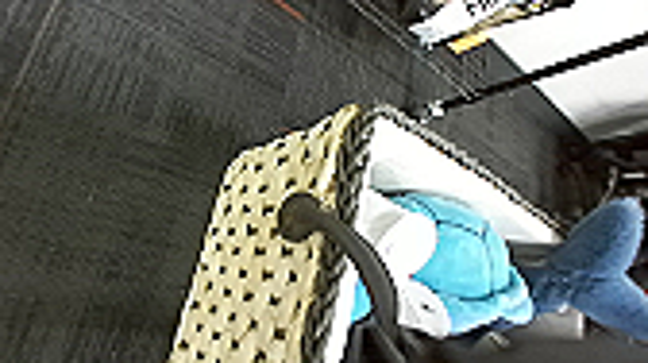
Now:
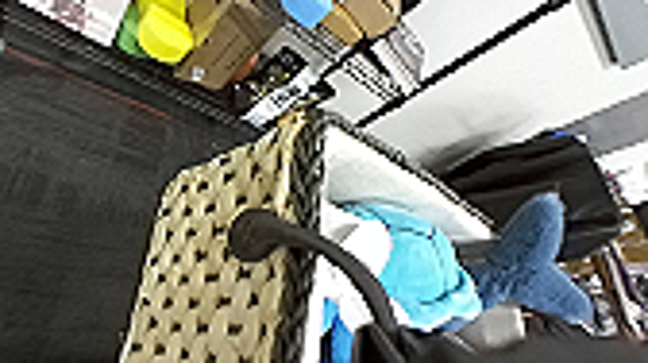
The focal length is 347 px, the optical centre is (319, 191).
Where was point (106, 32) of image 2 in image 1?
out of view
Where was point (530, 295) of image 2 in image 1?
moved
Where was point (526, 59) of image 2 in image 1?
out of view
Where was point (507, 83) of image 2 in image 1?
out of view
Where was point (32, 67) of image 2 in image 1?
out of view
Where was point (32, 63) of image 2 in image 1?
out of view
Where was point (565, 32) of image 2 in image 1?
out of view
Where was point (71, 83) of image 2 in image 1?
out of view
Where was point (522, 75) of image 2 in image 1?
out of view
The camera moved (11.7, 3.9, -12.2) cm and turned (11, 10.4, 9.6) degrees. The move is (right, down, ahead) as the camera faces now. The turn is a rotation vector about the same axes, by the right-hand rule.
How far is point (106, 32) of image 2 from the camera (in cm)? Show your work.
Same point in image 1: out of view, so can't triangulate
Depth by eye ≈ 89.8 cm
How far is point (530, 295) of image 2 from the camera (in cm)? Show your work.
Same point in image 1: it moved, so can't triangulate
Depth by eye ≈ 40.9 cm
